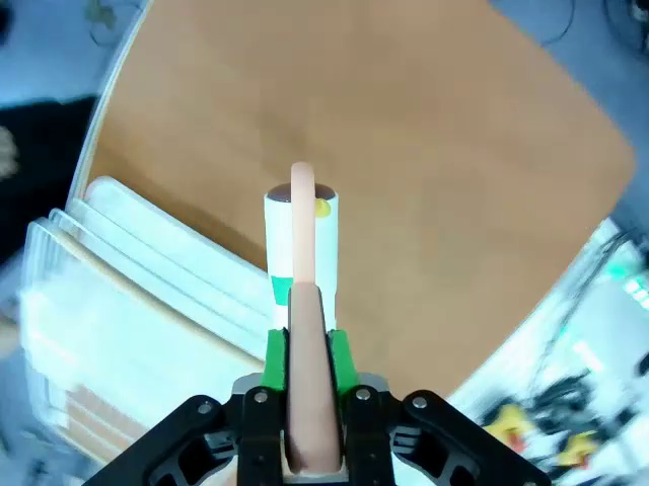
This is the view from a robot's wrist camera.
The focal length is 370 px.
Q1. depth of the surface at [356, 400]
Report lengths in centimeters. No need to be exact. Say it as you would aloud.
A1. ten centimetres

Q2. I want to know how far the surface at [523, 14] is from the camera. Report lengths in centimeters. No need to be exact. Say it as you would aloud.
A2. ninety-two centimetres

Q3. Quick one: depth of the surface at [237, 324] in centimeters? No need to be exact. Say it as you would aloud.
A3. forty-six centimetres

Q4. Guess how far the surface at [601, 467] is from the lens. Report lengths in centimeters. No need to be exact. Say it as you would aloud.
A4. sixty-three centimetres

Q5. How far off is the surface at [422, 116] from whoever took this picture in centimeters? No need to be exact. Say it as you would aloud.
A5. thirty-three centimetres

